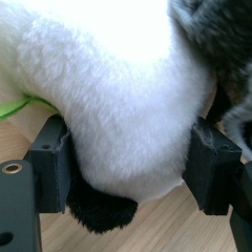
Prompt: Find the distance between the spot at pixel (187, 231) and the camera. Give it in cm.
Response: About 16 centimetres.

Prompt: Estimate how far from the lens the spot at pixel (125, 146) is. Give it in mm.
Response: 96 millimetres, roughly.

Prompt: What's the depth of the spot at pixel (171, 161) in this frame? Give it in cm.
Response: About 9 centimetres from the camera.

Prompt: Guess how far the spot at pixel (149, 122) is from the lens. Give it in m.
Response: Somewhere near 0.10 metres.

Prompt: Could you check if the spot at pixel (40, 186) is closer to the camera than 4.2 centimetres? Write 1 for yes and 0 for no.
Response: 0

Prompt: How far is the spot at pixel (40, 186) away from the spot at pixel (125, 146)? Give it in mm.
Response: roughly 38 millimetres

